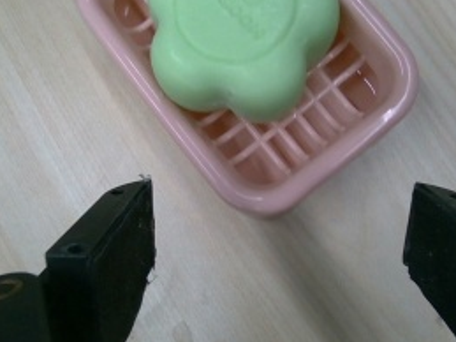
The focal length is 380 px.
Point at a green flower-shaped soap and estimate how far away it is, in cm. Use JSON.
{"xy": [247, 16], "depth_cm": 11.8}
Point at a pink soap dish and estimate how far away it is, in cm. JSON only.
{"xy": [264, 163], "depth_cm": 15.2}
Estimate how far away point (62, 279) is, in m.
0.065
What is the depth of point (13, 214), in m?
0.173
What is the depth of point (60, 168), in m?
0.174
